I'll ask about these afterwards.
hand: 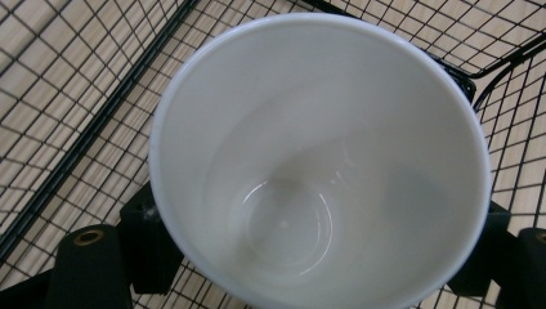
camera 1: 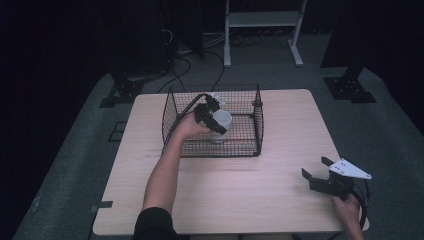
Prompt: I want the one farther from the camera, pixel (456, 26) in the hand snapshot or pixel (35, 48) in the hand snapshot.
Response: Pixel (456, 26) in the hand snapshot.

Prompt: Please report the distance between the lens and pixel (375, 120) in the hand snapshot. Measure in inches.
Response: About 3.0 inches.

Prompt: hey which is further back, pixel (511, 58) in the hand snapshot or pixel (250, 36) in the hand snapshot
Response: Pixel (511, 58) in the hand snapshot.

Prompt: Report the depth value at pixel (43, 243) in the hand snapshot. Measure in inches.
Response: About 5.9 inches.

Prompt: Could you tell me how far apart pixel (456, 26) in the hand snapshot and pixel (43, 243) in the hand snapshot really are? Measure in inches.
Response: About 12.2 inches.

